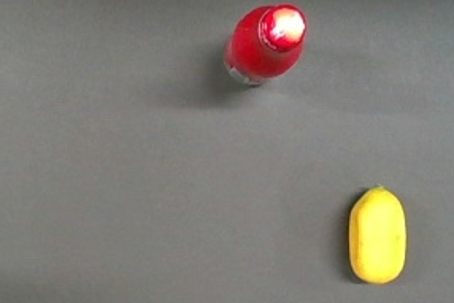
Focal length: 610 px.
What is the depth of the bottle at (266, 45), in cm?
41.8
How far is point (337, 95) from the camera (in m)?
0.562
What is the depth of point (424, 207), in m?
0.576
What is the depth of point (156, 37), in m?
0.557
